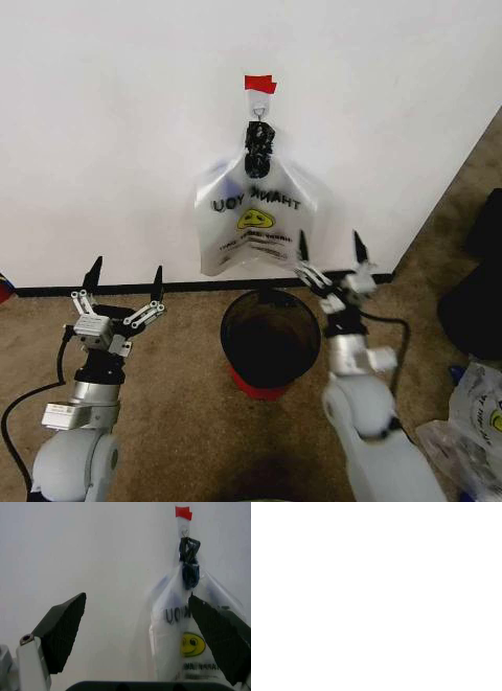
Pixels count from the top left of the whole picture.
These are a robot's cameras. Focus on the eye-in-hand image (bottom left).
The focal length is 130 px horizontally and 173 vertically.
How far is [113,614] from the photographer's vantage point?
403 millimetres

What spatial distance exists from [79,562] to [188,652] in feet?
1.36

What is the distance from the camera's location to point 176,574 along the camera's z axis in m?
0.39

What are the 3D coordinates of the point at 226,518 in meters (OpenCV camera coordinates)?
(0.361, -0.210, 0.448)

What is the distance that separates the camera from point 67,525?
0.37 meters

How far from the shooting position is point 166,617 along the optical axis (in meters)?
0.36

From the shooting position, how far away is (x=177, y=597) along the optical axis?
1.284ft

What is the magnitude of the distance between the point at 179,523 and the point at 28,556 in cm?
46.8

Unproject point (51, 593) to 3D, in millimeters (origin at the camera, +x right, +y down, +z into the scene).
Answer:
(-212, -8, 370)

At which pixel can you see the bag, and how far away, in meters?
(188, 635), 0.428 meters

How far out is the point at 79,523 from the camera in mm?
372

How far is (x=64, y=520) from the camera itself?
365 mm

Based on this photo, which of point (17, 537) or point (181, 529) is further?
point (181, 529)

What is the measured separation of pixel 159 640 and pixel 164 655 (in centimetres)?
3.5

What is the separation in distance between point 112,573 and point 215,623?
330mm

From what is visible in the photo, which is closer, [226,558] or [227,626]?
[227,626]

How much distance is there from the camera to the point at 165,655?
35.3cm

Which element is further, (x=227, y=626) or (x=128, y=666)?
(x=128, y=666)
